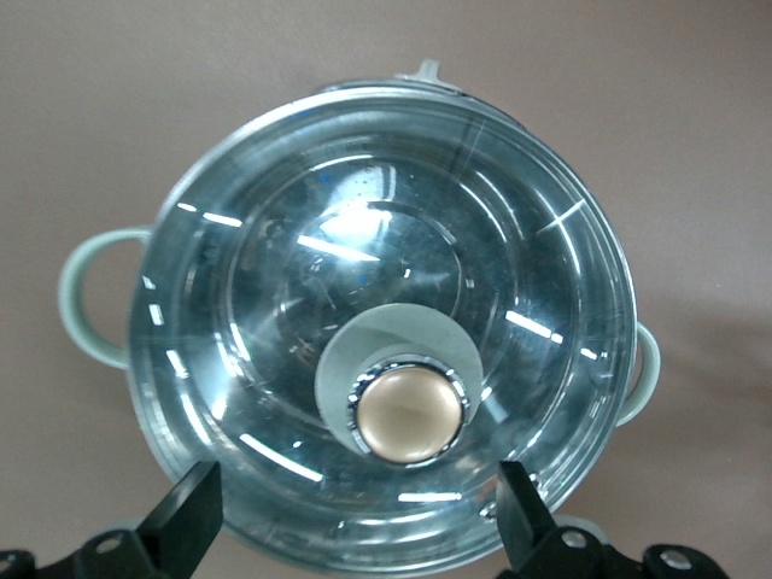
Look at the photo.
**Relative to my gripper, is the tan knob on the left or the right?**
right

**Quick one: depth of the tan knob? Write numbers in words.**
sixteen centimetres

